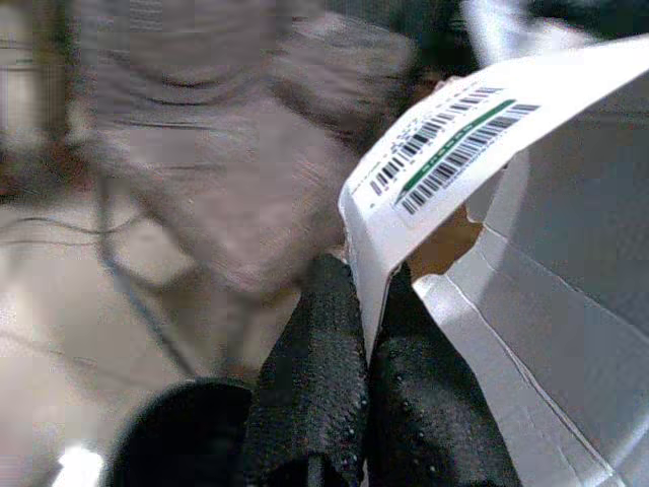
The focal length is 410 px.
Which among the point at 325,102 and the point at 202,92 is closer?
the point at 202,92

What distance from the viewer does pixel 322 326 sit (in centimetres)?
6.5

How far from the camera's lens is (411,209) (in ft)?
0.23

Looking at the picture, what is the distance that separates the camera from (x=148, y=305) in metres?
0.91

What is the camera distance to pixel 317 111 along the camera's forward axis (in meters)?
0.97

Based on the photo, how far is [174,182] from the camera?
0.62 m

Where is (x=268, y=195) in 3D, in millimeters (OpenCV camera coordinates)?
(-86, -70, 645)

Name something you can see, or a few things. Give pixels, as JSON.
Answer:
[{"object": "white cardboard box", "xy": [526, 202]}]

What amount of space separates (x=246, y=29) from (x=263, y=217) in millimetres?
461

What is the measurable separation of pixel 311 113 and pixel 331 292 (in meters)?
0.96

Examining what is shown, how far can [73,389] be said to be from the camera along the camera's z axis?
0.79m

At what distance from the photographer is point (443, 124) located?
0.256 feet

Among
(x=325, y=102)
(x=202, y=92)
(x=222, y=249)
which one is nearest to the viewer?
(x=222, y=249)

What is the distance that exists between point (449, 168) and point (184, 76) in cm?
82.8

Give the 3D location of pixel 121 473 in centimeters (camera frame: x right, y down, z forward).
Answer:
(-24.7, 28.5, 50.3)

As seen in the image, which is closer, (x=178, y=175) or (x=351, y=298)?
(x=351, y=298)

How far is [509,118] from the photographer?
0.07 m

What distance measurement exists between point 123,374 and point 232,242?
0.46 meters
